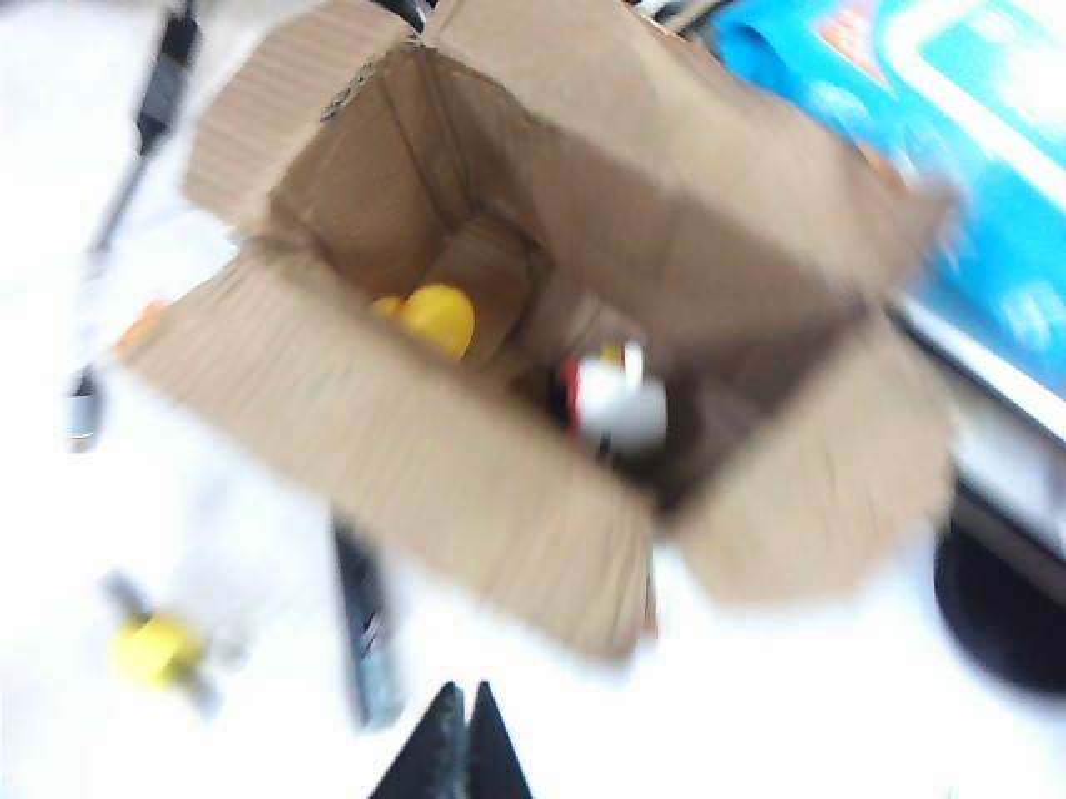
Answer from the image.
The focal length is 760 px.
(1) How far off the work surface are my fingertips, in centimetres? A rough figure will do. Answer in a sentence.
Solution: I'd estimate 26 cm.
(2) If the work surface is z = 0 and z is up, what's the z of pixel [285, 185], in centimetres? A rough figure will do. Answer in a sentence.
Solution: It's 13 cm up.
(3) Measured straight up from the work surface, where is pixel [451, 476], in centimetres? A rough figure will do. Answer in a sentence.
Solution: It's 12 cm up.
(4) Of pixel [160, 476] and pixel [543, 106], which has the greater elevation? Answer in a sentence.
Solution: Pixel [543, 106] is higher.
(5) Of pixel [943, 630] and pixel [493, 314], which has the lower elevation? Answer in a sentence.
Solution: Pixel [943, 630] is lower.
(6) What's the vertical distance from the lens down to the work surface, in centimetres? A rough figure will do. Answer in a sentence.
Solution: It's 36 cm up.
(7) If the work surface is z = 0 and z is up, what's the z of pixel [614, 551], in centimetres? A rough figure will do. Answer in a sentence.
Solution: Its height is 13 cm.
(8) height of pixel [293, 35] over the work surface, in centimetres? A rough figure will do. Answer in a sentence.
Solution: Its height is 14 cm.
